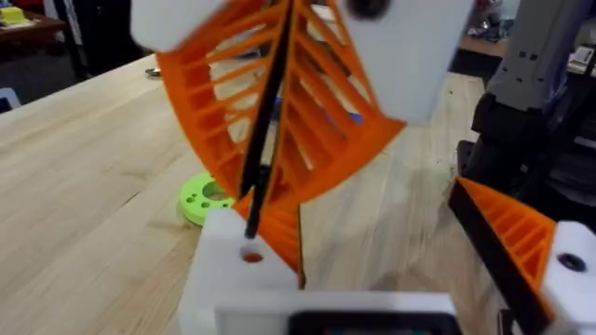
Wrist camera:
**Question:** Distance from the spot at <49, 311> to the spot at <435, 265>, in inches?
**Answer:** 14.4 in

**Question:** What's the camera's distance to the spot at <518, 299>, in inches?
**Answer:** 5.5 in

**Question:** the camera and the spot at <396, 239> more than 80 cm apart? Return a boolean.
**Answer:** false

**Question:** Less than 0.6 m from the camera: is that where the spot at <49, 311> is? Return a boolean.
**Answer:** true

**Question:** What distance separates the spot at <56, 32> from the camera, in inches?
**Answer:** 52.3 in

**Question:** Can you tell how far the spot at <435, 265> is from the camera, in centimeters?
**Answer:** 36.1 cm

